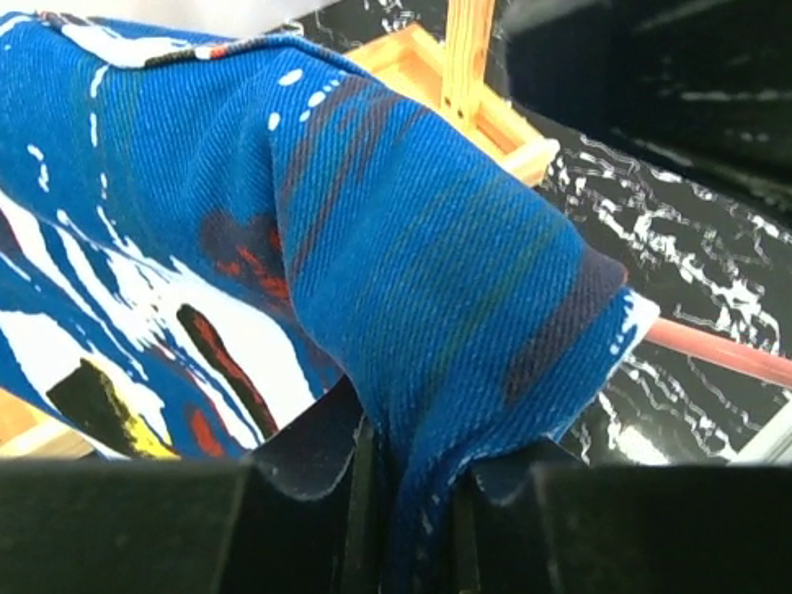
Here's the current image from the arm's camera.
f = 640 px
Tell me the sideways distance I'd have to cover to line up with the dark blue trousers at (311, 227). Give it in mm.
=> 17 millimetres to the left
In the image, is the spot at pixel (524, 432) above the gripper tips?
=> no
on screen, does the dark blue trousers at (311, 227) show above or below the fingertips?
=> above
